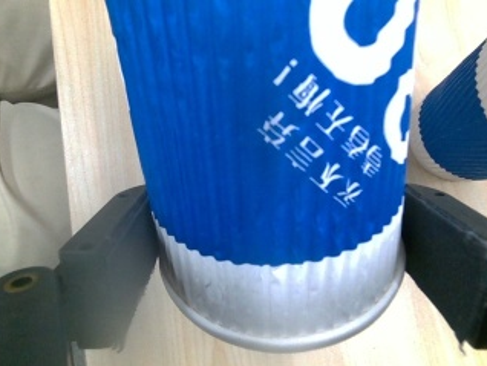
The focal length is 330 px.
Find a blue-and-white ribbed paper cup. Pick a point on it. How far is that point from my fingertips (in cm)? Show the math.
Where the fingertips would meet: pixel (272, 202), depth ≈ 11.2 cm
Blue-and-white ribbed paper cup: pixel (270, 81), depth ≈ 5.2 cm
Ahead = object depth - fingertip depth = 5.2 - 11.2 = -6.0 cm
Right of the fingertips ≈ -0.5 cm
Down from the fingertips ≈ -2.2 cm
Total distance = sqrt(ahead^2 + right^2 + down^2) = sqrt((-6.0)^2 + (-0.5)^2 + (-2.2)^2) = 6.4 cm
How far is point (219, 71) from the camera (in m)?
0.052
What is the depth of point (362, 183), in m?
0.063
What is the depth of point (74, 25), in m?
0.209
